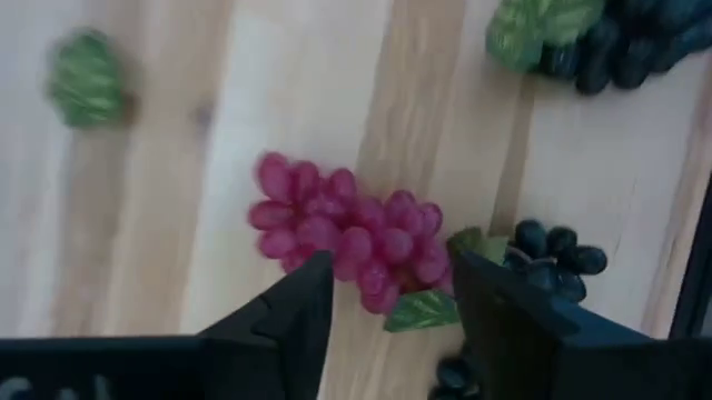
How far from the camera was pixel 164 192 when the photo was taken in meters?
0.212

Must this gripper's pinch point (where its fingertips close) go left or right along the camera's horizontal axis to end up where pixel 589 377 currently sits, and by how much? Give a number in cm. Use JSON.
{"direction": "right", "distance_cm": 2.3}

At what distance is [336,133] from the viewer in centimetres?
21.8

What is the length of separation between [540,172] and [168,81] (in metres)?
0.233

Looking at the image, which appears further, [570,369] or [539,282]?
[539,282]

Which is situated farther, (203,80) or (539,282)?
(203,80)

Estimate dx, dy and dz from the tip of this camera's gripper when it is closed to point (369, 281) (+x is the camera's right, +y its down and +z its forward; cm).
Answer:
(-0.5, 1.8, 6.1)

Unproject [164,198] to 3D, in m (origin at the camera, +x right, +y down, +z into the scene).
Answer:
(-0.116, -0.003, 0.213)

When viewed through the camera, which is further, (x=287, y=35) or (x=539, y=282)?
(x=287, y=35)

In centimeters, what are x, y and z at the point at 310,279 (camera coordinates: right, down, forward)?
(-1.1, 1.8, 8.3)

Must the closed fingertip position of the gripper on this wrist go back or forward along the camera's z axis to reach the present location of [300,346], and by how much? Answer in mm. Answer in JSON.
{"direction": "back", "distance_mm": 40}

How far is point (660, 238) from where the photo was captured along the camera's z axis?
9.38 inches

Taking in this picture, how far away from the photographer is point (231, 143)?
0.701 ft

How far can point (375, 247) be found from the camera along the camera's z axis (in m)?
0.175

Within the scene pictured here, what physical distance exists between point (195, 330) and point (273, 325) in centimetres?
18.9

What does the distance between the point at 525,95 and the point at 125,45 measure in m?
0.241

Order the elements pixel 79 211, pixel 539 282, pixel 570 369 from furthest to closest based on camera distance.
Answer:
pixel 79 211 > pixel 539 282 > pixel 570 369

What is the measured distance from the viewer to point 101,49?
7.68 inches

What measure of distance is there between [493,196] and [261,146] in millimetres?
147

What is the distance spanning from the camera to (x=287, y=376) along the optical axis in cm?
6.2

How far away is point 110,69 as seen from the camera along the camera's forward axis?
0.629ft

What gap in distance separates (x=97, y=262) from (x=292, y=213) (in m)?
0.129

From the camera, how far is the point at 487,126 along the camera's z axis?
0.225 meters

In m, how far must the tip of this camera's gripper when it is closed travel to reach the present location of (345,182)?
0.082

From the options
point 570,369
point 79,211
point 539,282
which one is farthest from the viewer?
point 79,211

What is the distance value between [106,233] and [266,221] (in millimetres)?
108

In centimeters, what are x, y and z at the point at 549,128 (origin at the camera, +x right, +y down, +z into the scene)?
(12.0, -4.8, 22.8)
